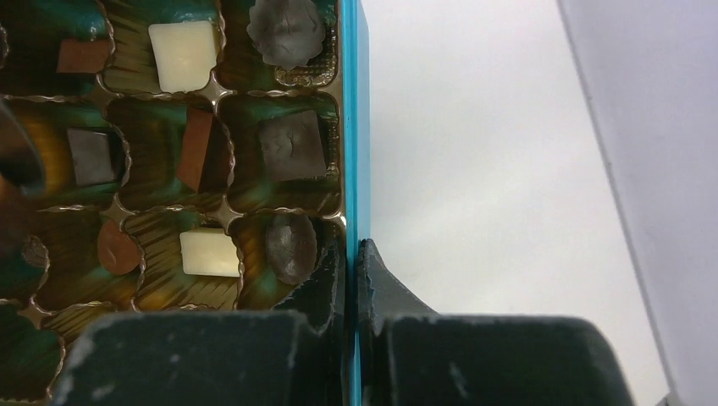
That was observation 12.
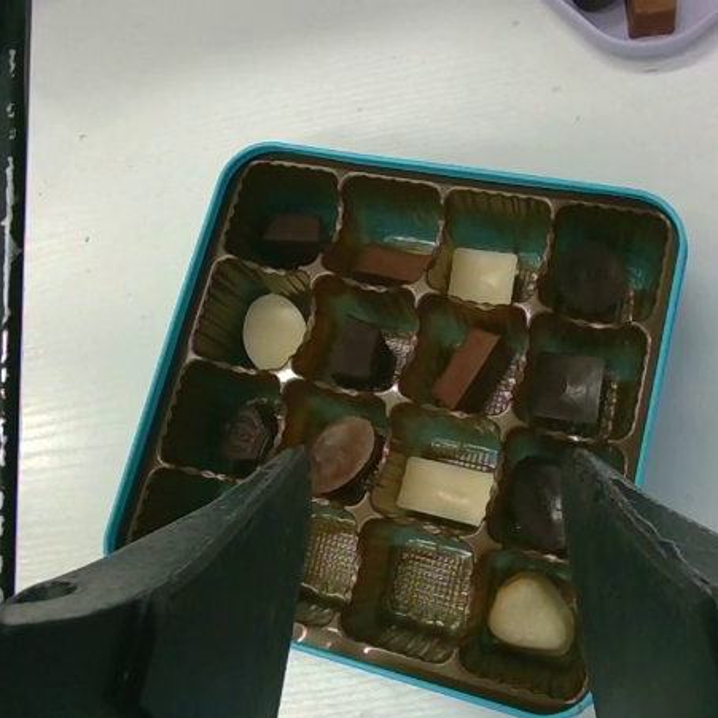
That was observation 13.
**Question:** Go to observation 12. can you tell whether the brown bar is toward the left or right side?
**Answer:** left

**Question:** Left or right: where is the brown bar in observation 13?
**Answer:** right

